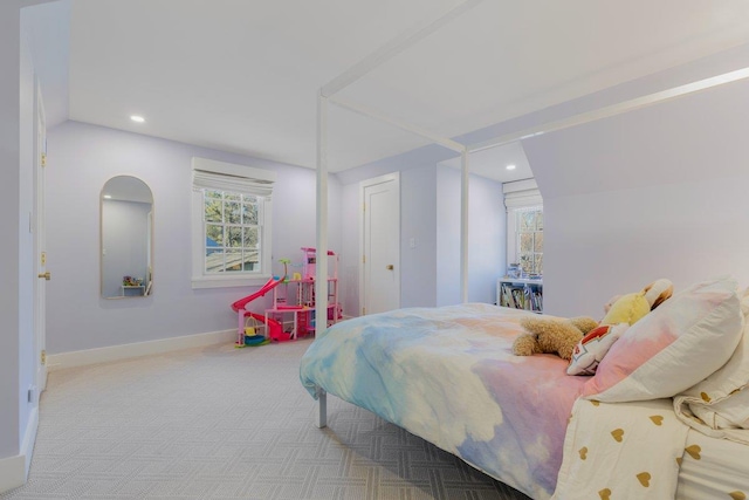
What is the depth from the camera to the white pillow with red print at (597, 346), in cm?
120.5
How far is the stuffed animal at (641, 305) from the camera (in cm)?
150.1
